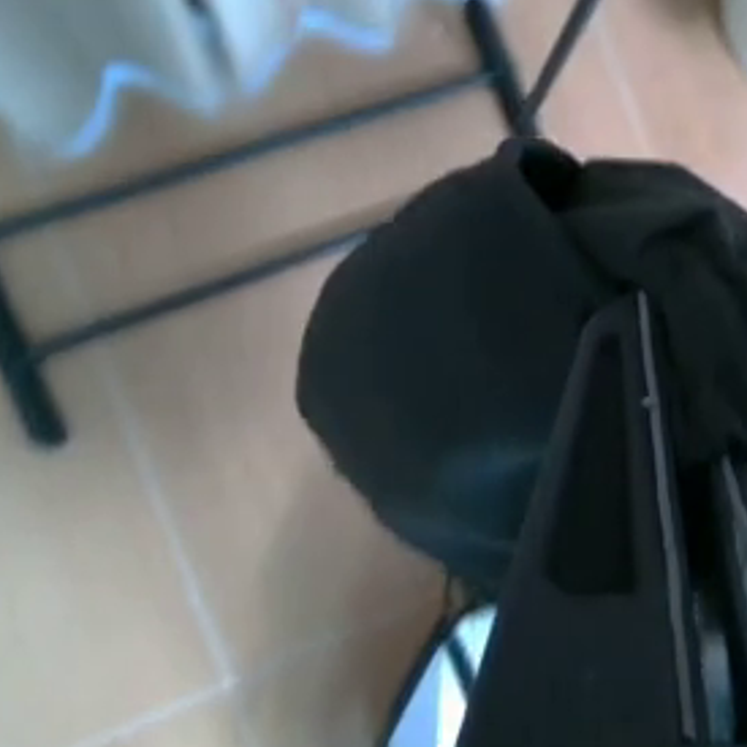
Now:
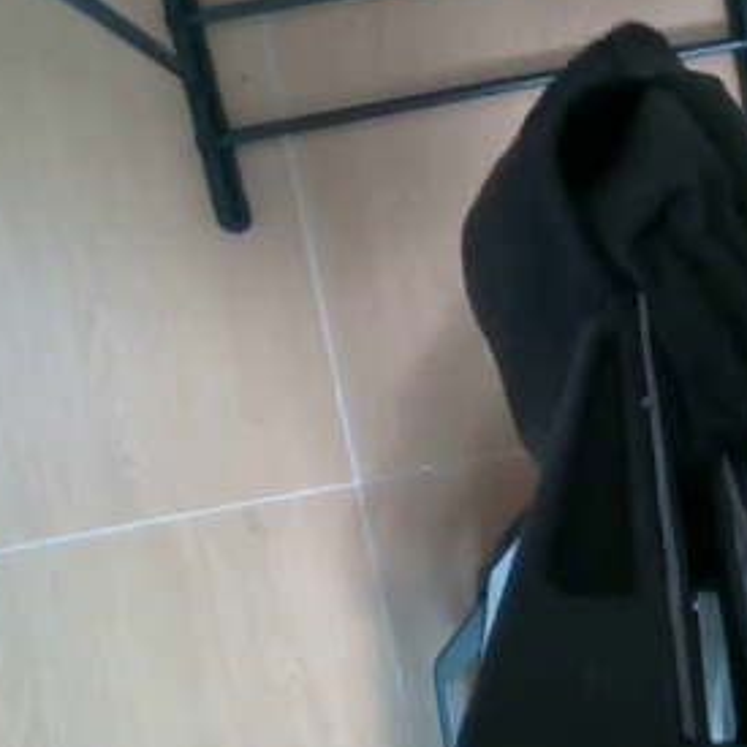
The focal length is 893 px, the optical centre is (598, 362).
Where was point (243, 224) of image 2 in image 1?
[59, 437]
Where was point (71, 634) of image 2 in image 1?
out of view
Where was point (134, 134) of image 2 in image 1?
out of view
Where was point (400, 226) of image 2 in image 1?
[230, 408]
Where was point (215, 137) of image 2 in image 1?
[17, 354]
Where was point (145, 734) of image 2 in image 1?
out of view
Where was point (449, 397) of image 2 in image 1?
[312, 570]
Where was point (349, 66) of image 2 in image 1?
[150, 260]
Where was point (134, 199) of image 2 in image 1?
out of view
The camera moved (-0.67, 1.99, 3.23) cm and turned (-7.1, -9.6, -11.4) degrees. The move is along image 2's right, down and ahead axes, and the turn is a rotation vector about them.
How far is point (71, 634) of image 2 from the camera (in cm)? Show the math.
In image 1: out of view, so can't triangulate
Depth by eye: about 124.1 cm
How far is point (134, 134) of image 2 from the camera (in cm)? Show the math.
In image 1: out of view, so can't triangulate
Depth by eye: about 120.7 cm
